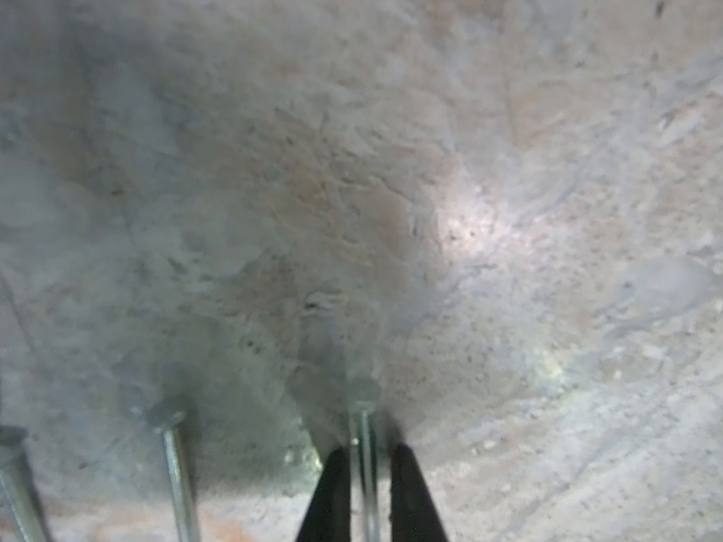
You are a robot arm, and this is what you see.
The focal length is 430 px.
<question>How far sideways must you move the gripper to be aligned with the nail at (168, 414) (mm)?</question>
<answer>left: 40</answer>
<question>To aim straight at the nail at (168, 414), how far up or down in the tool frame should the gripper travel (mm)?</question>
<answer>up: 18</answer>
